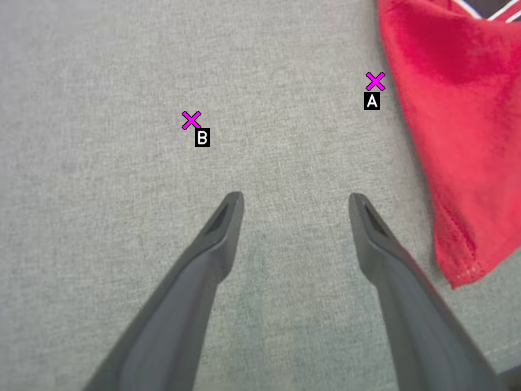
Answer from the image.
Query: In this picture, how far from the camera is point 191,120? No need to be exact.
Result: 17 centimetres
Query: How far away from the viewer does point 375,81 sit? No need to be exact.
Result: 17 centimetres
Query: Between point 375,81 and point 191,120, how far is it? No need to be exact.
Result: 12 centimetres
